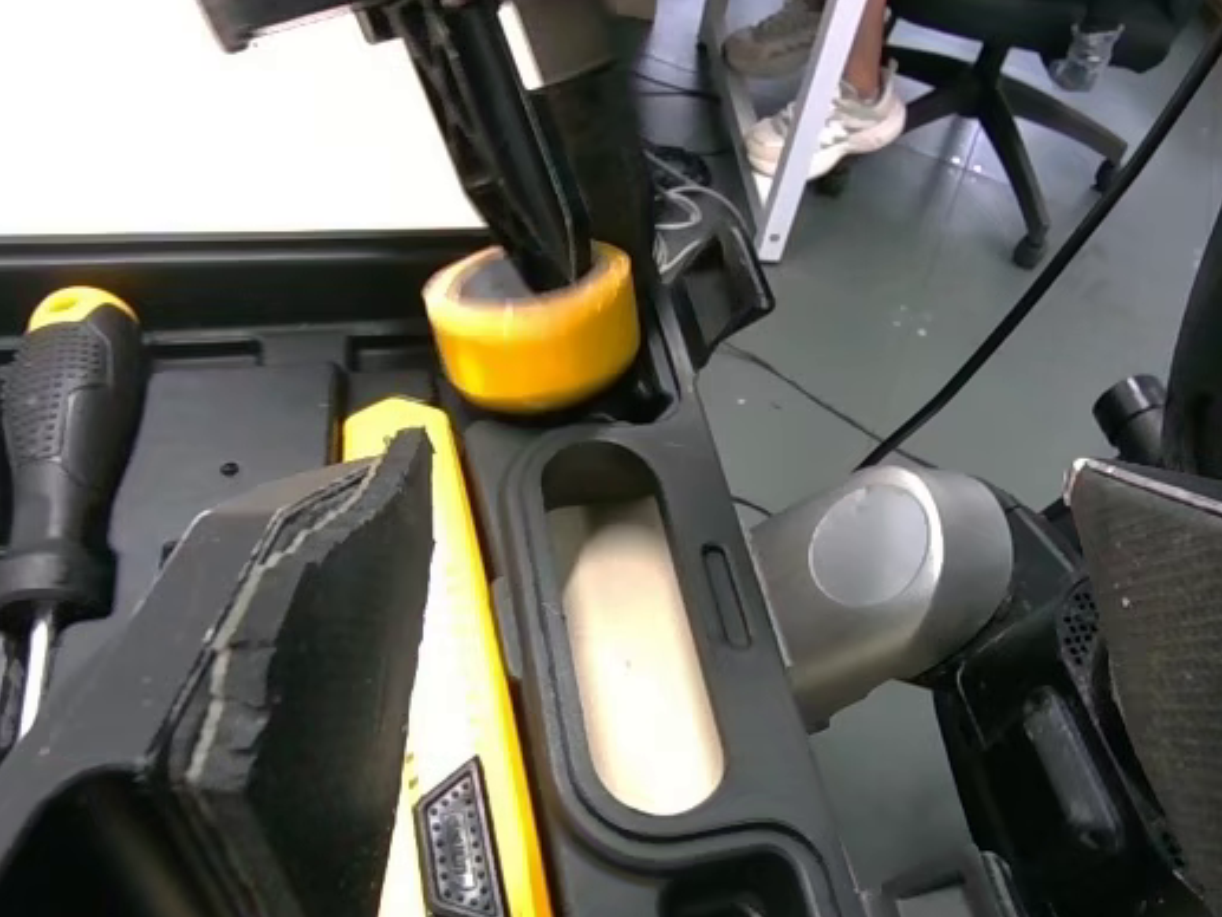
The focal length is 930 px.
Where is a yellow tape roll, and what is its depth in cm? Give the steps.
Position in the image: (521, 350)
Opposite edges: (437, 340), (636, 314)
Size in the image = sqrt((636 - 437)^2 + (340 - 314)^2) = 201 px
Real size: about 4.8 cm
Distance = focal length * real size / size in the image = 930 * 4.8 / 201 = 22.2 cm
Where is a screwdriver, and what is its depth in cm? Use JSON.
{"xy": [74, 384], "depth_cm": 20.9}
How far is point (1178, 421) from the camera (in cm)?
23.5
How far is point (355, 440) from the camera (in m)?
0.223
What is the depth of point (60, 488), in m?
0.197
